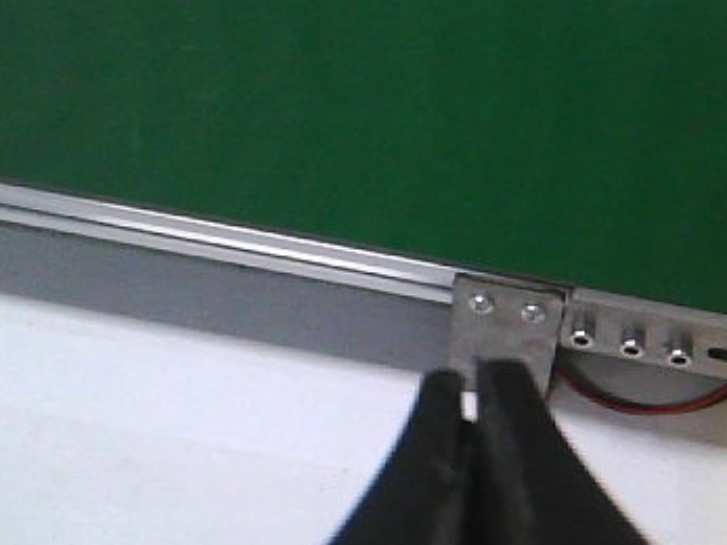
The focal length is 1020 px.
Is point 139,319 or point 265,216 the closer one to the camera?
point 265,216

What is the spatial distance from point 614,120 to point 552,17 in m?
0.051

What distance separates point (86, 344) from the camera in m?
0.375

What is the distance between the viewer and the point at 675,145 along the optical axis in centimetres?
32.4

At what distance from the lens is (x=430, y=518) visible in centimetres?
8.4

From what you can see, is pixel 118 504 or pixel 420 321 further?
pixel 420 321

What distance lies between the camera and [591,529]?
81 millimetres

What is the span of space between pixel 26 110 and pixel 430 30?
13.5cm

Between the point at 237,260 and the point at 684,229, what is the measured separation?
0.452 feet

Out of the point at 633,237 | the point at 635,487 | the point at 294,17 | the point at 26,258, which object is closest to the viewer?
the point at 633,237

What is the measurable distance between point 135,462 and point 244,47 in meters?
0.141

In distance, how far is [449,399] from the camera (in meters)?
0.105

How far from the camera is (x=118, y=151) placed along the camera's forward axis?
1.085 ft

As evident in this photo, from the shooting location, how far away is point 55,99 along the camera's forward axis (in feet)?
1.125

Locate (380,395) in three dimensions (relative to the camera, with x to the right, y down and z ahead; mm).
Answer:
(6, 42, 359)

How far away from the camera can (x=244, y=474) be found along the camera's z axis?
34.6cm

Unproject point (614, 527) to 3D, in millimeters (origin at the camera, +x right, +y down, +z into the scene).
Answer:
(20, 20, 81)

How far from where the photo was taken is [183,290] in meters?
0.385

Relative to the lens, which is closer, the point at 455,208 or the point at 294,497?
the point at 455,208

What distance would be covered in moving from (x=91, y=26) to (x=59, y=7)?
0.049 feet

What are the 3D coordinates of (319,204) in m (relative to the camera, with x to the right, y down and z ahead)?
(-0.013, -0.021, 0.317)

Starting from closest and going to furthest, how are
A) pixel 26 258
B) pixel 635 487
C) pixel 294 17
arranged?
pixel 635 487
pixel 294 17
pixel 26 258
